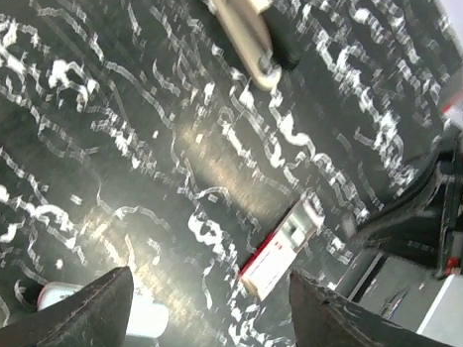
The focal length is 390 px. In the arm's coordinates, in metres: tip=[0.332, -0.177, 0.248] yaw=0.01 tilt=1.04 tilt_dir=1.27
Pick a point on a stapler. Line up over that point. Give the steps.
Stapler: at (257, 28)
Going straight down, the gripper lands at: (91, 269)
Offset right in the picture: about 0.148 m
Offset up in the picture: about 0.254 m
Picture right, in the arm's axes = (cos(yaw), sin(yaw)) = (cos(0.01), sin(0.01)) = (1.000, 0.010)
Picture up, in the arm's axes = (-sin(yaw), cos(yaw)) = (-0.010, 1.000)
Move = offset right * picture right + offset up * picture up = 0.148 * (1.000, 0.010) + 0.254 * (-0.010, 1.000) = (0.145, 0.255) m
Goal = tip + move = (0.332, -0.177) + (0.145, 0.255) = (0.477, 0.078) m
Length of the move = sqrt(0.145^2 + 0.255^2) = 0.293 m
Lined up before the move (within 0.02 m)? 0.293 >= 0.02, so no
